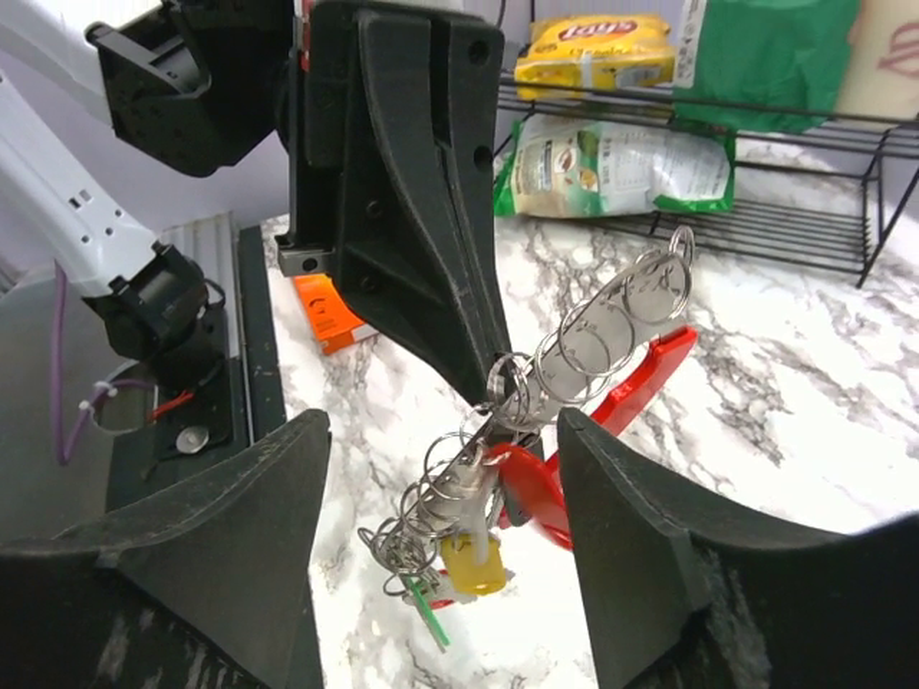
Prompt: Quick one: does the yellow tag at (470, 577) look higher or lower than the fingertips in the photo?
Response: lower

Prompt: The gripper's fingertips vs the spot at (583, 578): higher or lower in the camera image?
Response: higher

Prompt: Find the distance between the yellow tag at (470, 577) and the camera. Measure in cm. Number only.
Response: 21.5

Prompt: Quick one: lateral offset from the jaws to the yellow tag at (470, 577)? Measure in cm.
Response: right by 0.9

